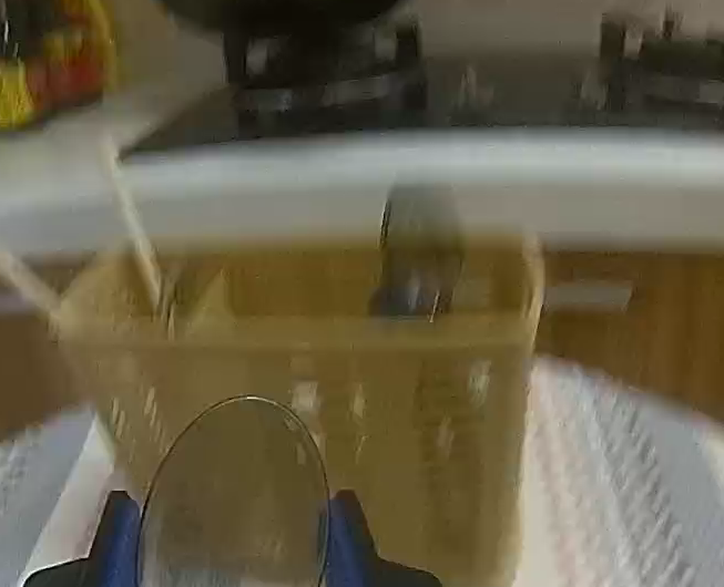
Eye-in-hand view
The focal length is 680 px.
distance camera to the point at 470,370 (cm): 22.4
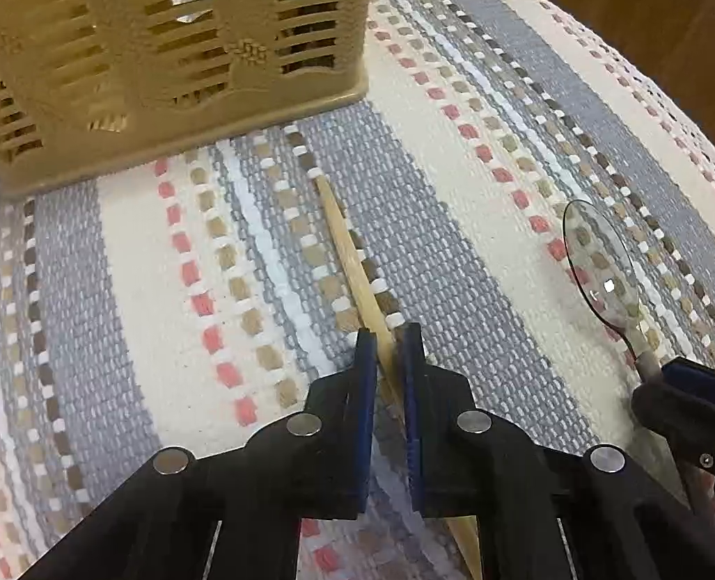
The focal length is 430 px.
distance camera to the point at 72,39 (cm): 9.9
